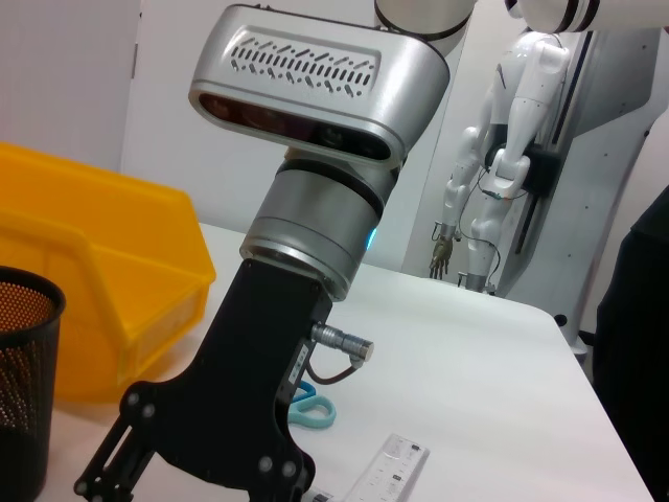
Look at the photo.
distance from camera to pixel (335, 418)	0.462 metres
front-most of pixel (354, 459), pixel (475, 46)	pixel (354, 459)
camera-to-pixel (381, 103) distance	0.238 metres
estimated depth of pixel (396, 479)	0.402 metres
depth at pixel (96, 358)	0.390 metres
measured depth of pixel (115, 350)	0.384 metres
